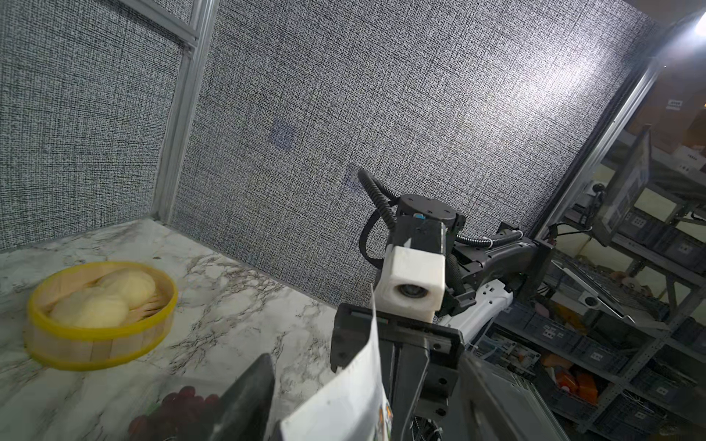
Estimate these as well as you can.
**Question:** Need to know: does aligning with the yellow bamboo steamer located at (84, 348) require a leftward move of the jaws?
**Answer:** Yep.

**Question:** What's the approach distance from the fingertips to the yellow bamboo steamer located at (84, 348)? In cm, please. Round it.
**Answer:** In the pointing direction, the distance still to close between the jaws and the yellow bamboo steamer located at (84, 348) is 15 centimeters.

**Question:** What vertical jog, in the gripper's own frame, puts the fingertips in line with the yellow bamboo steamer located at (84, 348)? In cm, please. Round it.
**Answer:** The gripper's vertical error to the yellow bamboo steamer located at (84, 348), expressed in its own frame, is 19 centimeters down.

